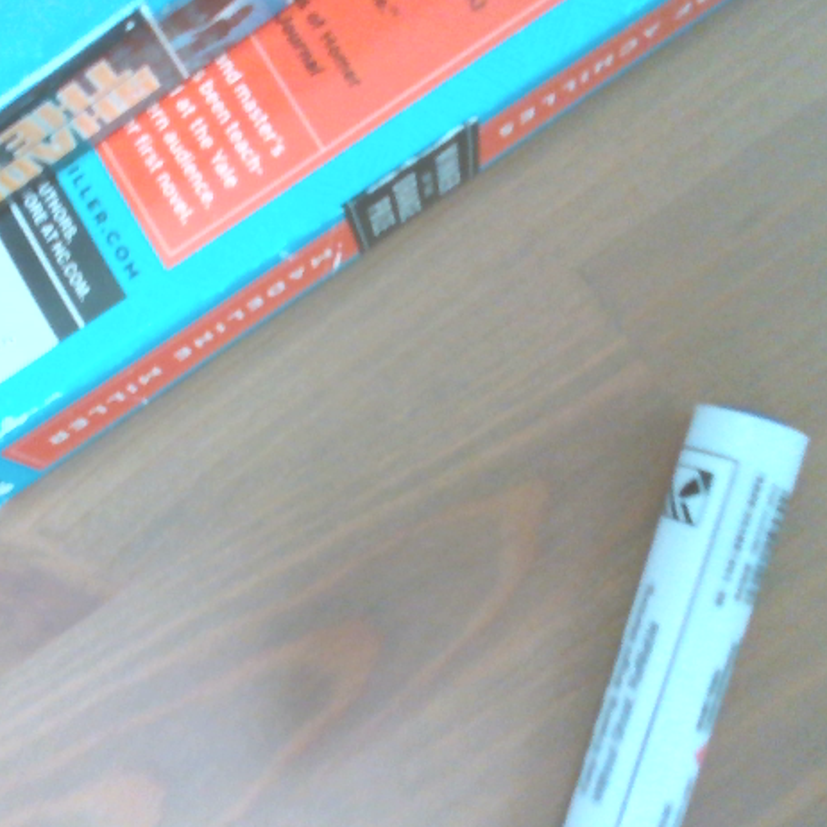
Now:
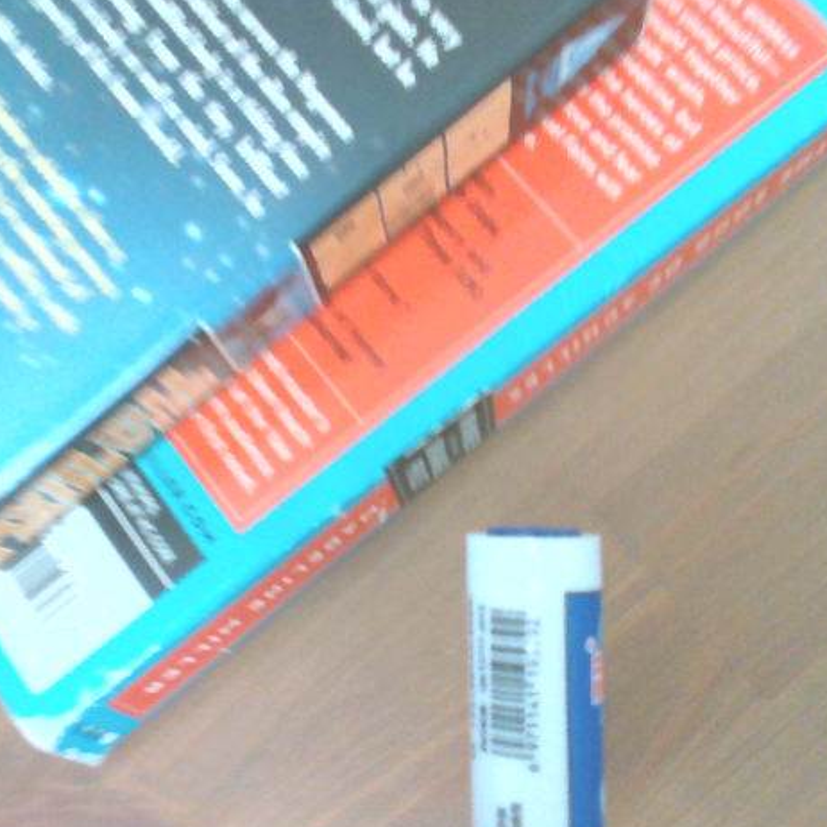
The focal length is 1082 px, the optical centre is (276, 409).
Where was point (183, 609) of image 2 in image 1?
[95, 352]
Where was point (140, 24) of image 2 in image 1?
out of view
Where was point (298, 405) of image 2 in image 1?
[251, 123]
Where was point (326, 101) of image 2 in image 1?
out of view
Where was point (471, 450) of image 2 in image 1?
[447, 192]
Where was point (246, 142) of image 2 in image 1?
out of view
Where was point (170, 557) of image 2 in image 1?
[85, 291]
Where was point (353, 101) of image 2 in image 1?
out of view
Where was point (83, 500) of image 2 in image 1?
out of view
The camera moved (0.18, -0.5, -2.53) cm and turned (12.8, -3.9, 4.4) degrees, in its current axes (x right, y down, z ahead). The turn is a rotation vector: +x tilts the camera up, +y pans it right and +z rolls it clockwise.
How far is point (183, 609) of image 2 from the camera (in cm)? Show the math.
Match in image 1: (95, 352)
Lens distortion: small
With the camera's turn undone = (95, 352) rotated by (-12.8, 3.9, -4.4) degrees = (174, 606)
Disparity in x = 174 - 183 = -9 px, too small to triangulate
Depth ≈ 18.6 cm
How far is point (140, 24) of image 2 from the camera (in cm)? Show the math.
Match in image 1: out of view, so can't triangulate
Depth ≈ 16.9 cm
